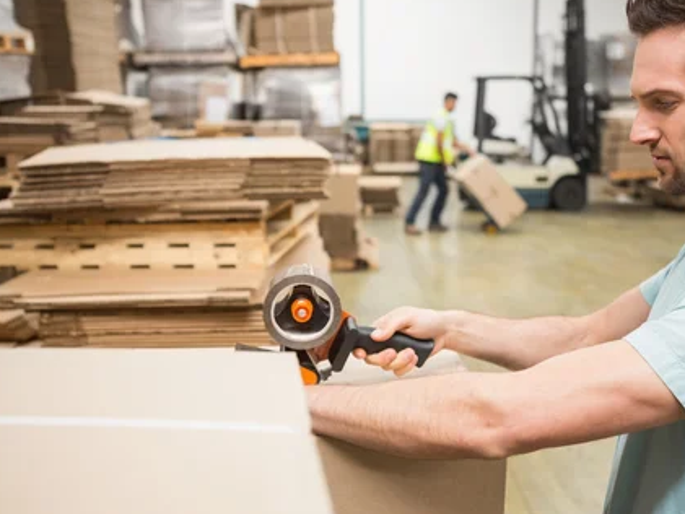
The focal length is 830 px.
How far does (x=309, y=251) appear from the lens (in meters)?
4.01

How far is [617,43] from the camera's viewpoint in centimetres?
1384

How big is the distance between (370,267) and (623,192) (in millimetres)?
6318

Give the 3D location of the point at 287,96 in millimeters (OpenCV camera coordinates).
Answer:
(-575, -1673, 8724)

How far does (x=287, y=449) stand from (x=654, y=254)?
786cm

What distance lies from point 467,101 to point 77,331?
15527mm

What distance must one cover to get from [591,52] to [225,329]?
1318cm

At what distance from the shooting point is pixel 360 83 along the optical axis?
57.6 feet

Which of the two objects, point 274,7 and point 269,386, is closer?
point 269,386

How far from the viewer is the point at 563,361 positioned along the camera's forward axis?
1.21m

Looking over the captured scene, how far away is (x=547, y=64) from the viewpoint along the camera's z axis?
15.5 meters

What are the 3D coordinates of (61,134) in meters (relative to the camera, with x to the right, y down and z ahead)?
(-1.38, -0.61, 4.18)

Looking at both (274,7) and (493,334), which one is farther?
(274,7)

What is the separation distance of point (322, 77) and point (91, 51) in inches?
121

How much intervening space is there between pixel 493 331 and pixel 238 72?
25.7 feet

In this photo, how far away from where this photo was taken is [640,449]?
150 cm

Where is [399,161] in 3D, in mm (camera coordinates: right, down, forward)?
(1051, -1752, 15281)

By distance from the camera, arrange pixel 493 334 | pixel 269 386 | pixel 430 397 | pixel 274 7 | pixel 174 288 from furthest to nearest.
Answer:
pixel 274 7
pixel 174 288
pixel 493 334
pixel 430 397
pixel 269 386

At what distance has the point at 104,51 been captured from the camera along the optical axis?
6.49 m

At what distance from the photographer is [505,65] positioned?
17.4 meters

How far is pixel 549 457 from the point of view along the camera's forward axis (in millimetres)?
3749

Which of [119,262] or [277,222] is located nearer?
[119,262]

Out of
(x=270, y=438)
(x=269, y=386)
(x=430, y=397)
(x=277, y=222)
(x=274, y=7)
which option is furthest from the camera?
(x=274, y=7)
